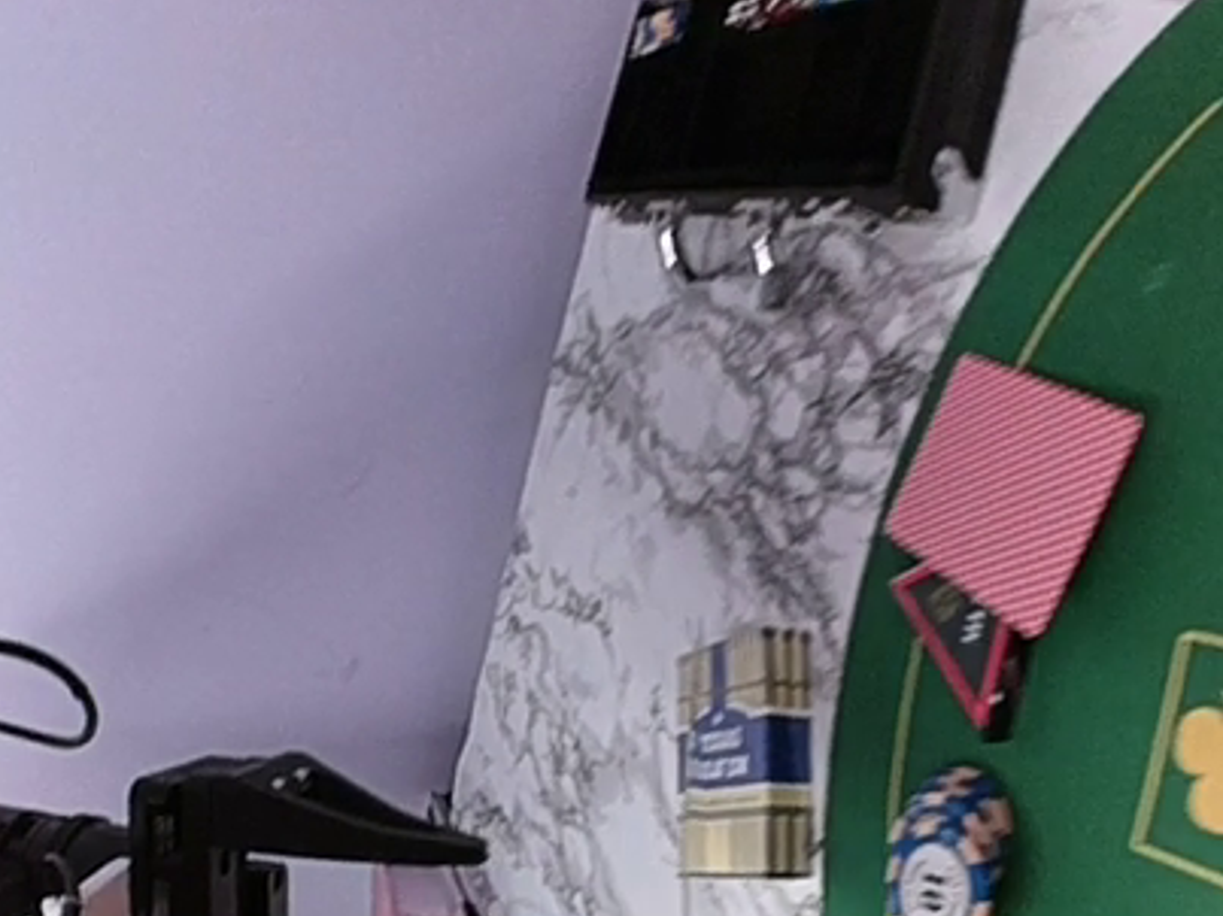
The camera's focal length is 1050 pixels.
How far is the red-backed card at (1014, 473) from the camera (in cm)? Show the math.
Real size ≈ 6.5 cm
Edges: (963, 590), (1055, 382)
Size in the image = √((1055 - 963)² + (590 - 382)²) = 227 px
Distance from the camera = focal length × real size / size in the image = 1050 × 6.5 / 227 = 30.1 cm
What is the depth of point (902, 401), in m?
0.351
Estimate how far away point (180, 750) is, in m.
0.694
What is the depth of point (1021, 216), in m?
0.304
